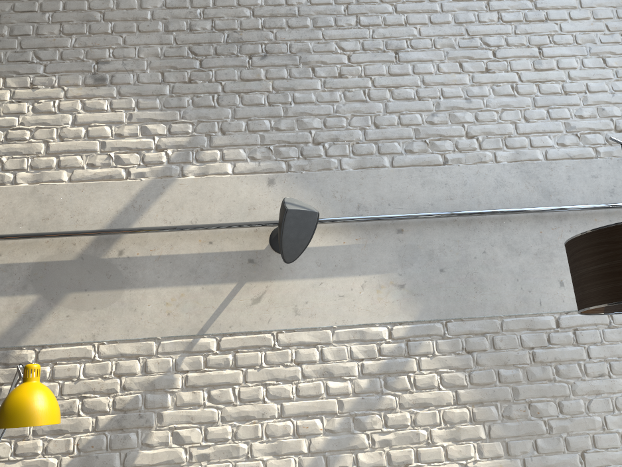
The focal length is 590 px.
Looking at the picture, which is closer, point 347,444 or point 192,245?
point 347,444

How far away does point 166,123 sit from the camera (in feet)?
9.92

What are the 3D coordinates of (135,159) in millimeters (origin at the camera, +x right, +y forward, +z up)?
(-888, 2964, 377)

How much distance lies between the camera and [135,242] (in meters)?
2.86

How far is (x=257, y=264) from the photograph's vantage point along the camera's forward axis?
2.86m

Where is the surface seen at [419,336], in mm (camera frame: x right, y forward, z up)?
(512, 2811, -485)

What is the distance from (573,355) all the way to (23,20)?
3311 millimetres

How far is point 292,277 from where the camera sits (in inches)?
112

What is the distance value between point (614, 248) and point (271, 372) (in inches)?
60.4

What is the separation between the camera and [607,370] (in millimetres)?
2812

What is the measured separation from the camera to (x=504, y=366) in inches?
110

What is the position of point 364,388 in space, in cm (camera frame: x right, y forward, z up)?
(24, 274, -71)

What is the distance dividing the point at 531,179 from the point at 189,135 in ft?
5.86

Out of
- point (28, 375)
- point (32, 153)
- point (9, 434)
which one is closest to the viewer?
point (28, 375)

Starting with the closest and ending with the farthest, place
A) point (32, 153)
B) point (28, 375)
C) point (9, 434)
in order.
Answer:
point (28, 375) < point (9, 434) < point (32, 153)

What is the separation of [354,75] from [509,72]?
860 mm

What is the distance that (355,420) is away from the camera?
2705 mm

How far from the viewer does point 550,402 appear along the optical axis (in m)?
2.76

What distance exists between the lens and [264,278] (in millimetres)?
2840

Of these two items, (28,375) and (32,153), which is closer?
(28,375)

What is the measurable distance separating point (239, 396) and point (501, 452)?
47.4 inches

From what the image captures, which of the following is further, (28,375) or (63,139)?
(63,139)

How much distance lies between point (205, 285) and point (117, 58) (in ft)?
4.35
